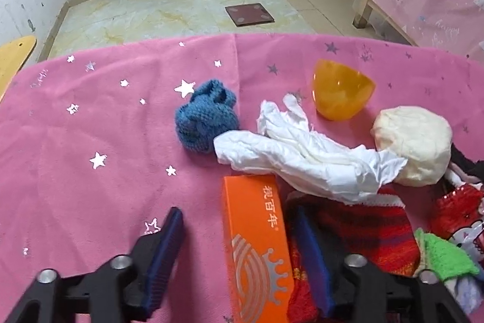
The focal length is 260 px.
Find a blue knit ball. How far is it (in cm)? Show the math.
Position in the image: (206, 122)
Opposite edges: (180, 141), (234, 93)
Size in pixels = √((234 − 180)² + (141 − 93)²) = 72 px
Real size ≈ 3.9 cm
Distance from the camera = focal length × real size / size in pixels = 260 × 3.9 / 72 = 14.1 cm
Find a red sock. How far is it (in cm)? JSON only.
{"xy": [363, 232], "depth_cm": 10.9}
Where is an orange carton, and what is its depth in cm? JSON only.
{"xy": [261, 265], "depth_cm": 9.4}
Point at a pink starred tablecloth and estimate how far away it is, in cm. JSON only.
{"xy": [75, 180], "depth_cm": 13.5}
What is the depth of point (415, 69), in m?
0.201
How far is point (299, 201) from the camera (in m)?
0.114
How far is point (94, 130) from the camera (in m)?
0.153
